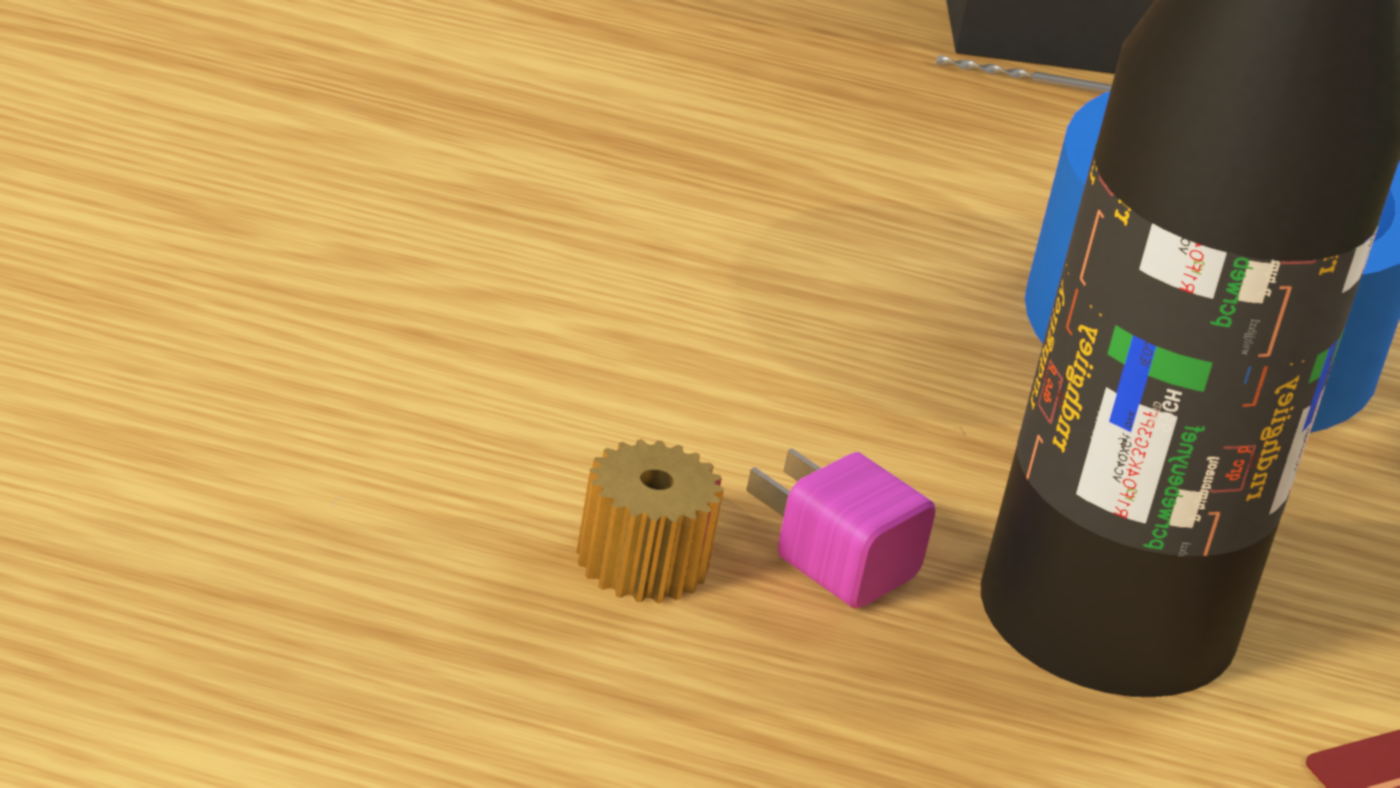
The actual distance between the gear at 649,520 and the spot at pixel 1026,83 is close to 28.9 cm.
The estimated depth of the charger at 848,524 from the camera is 66.3 cm.
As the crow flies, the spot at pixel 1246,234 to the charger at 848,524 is 11.8 cm.
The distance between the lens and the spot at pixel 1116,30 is 89.5 cm.
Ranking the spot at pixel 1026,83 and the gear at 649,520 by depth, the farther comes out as the spot at pixel 1026,83.
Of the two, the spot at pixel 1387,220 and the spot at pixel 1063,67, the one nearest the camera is the spot at pixel 1387,220.
